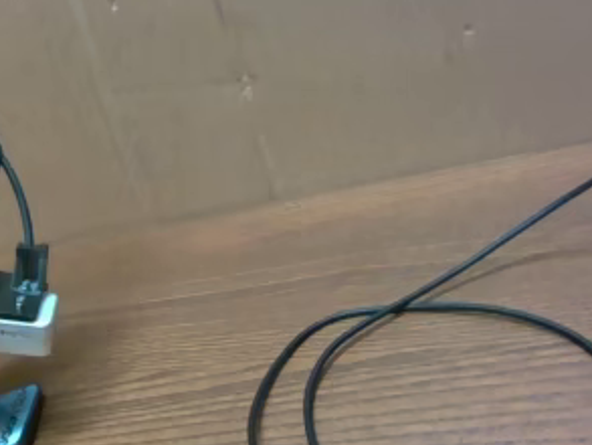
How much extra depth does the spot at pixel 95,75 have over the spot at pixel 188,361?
Approximately 7.2 inches.
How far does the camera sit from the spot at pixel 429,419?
Approximately 13.8 inches.
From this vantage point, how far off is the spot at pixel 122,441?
Approximately 15.2 inches.
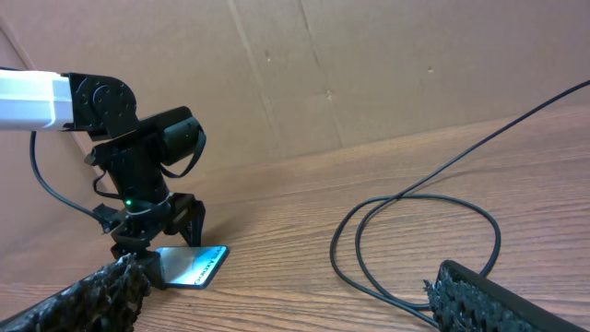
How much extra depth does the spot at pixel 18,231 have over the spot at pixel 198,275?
Approximately 18.2 inches.
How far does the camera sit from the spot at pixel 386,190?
Approximately 17.6 inches.
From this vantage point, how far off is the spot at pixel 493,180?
Approximately 15.1 inches.
